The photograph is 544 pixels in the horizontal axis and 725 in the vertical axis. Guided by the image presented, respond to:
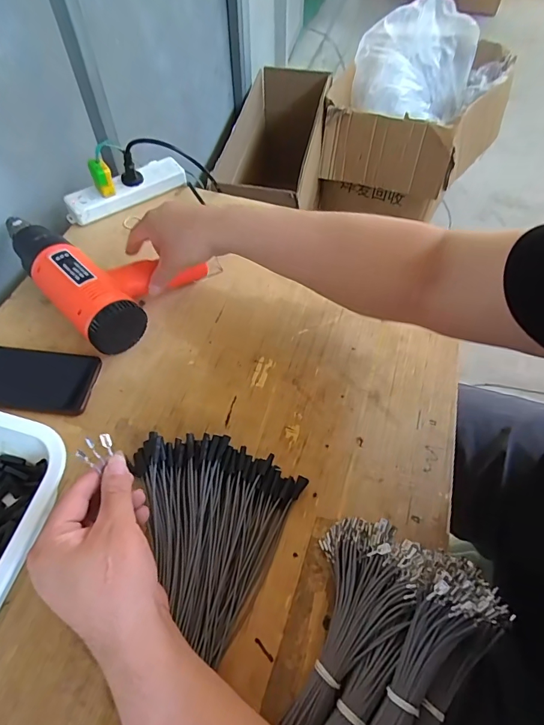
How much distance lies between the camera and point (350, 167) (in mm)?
1351

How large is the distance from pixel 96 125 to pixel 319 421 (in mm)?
550

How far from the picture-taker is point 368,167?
133.6cm

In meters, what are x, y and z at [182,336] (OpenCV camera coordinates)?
(-0.116, -0.034, 0.530)

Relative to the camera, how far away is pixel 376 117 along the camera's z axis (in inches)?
49.78

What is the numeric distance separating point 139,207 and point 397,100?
41.00 inches

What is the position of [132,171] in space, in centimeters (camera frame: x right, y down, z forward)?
(-21.5, -29.5, 63.1)

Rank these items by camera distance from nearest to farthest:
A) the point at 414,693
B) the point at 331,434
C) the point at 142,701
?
the point at 142,701, the point at 414,693, the point at 331,434

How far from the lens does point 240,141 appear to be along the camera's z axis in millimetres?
1418

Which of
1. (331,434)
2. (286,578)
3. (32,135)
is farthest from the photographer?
(32,135)

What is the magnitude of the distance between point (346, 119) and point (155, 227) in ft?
3.497

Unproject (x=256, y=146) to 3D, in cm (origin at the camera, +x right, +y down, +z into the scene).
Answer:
(-5.7, -77.3, 145.5)

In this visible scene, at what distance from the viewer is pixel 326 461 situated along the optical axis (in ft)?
1.465

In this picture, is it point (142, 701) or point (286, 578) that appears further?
point (286, 578)

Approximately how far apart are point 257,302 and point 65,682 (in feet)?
1.464

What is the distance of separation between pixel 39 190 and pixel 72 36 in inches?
8.11

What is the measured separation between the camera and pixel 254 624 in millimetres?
359

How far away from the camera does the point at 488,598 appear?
31.0 cm

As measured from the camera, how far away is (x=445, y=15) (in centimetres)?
142.4

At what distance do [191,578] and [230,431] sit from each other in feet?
0.504

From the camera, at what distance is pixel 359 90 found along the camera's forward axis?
4.330ft

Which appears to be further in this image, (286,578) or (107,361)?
(107,361)

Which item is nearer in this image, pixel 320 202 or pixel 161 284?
pixel 161 284
